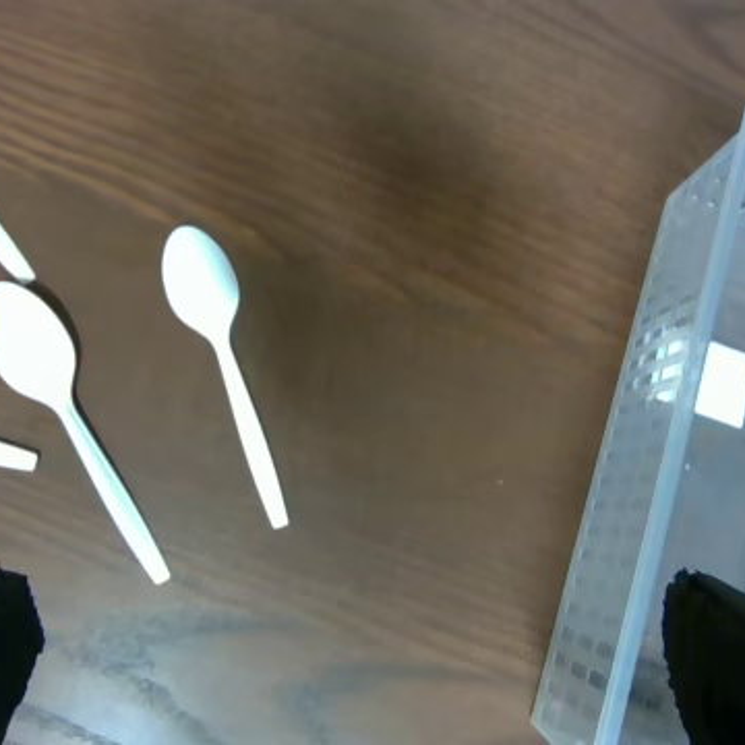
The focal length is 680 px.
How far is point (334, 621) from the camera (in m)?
0.340
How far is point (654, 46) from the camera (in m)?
0.431
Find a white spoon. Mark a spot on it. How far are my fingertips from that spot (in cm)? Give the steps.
Where the fingertips would meet: at (335, 611), depth ~ 9.5 cm
White spoon: at (201, 286), depth ~ 35.8 cm
Forward = object depth - fingertip depth = 35.8 - 9.5 = 26.3 cm
Right of the fingertips ~ -7.4 cm
Down from the fingertips ~ -8.0 cm
Total distance = sqrt(forward**2 + right**2 + down**2) = sqrt(26.3**2 + (-7.4)**2 + (-8.0)**2) = 28.5 cm
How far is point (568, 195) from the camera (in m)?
0.403
